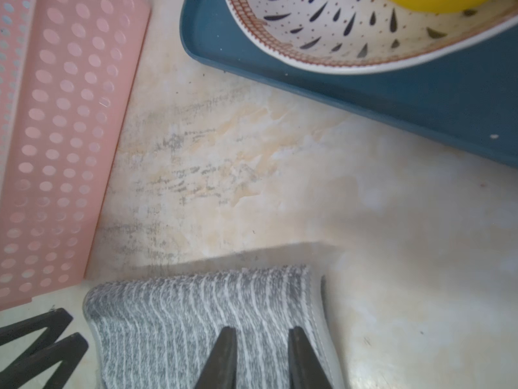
**How far forward must the end effector still travel before its fingertips come level with the patterned bowl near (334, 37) (inches)?**
3.8 in

**Give the sideways, vertical and forward/back distances from the fingertips to the blue tray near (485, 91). In inches, please.**
right: 4.3 in, up: 3.4 in and forward: 2.4 in

**What left-right shift would put the TCP in line with the patterned bowl (inches)?**
right: 1.5 in

**For pointing straight at the patterned bowl, is the needed shift up or down in the camera frame?**
up

